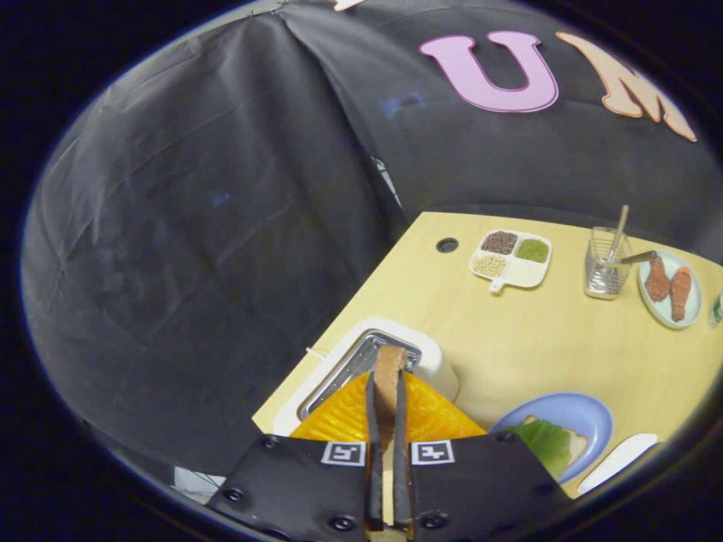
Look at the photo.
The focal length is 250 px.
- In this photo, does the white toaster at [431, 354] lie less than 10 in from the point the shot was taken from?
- Yep.
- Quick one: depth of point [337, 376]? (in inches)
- Somewhere near 9.4 in.
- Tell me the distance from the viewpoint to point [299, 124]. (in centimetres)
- I'd estimate 55.0 cm.
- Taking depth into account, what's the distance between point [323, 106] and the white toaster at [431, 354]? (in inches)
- Roughly 29.5 in in a straight line.
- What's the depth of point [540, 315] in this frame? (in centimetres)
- It's roughly 32.3 cm from the lens.
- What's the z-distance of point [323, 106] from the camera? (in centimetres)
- About 55.8 cm from the camera.
